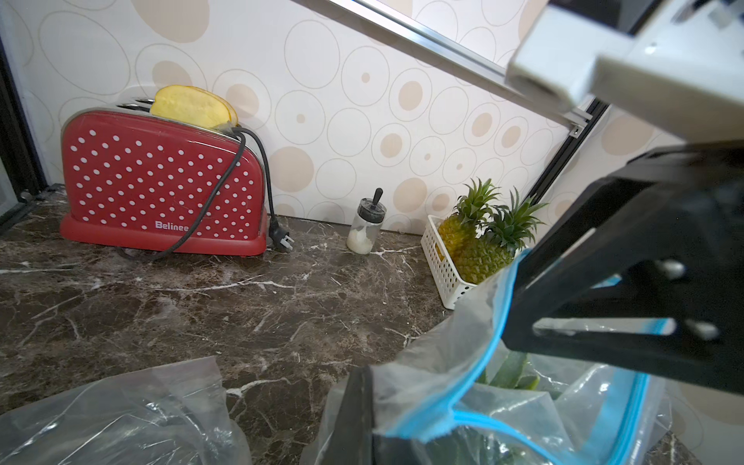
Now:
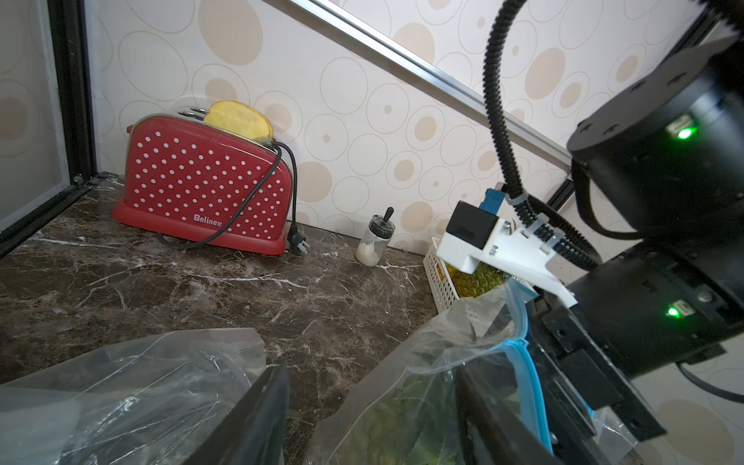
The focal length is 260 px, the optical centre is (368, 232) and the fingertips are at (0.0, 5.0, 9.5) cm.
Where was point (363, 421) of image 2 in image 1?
out of view
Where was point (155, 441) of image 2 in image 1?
out of view
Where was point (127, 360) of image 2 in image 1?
[43, 424]
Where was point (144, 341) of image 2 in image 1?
[65, 397]
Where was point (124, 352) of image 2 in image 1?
[39, 414]
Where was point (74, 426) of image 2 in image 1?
out of view
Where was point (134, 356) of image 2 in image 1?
[53, 417]
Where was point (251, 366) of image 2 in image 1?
[208, 408]
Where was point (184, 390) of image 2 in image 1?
[130, 445]
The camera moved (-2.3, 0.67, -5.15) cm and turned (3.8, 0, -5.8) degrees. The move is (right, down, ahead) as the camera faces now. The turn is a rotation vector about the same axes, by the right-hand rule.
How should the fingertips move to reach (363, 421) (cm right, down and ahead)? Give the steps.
Same point in image 1: out of view, so can't triangulate
Depth ≈ 17.8 cm
Right of the camera ≈ -0.3 cm
Down from the camera ≈ 12.1 cm
Offset = (right, down, depth) − fingertips = (-0.3, 12.1, 17.8) − (0.0, 5.0, 9.5) = (-0.3, 7.1, 8.3) cm
Between the fingers? no
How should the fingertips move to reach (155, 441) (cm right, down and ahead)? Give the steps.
Same point in image 1: out of view, so can't triangulate
Depth ≈ 20.0 cm
Right of the camera ≈ -16.4 cm
Down from the camera ≈ 15.1 cm
Offset = (right, down, depth) − fingertips = (-16.4, 15.1, 20.0) − (0.0, 5.0, 9.5) = (-16.4, 10.1, 10.5) cm
Between the fingers? no
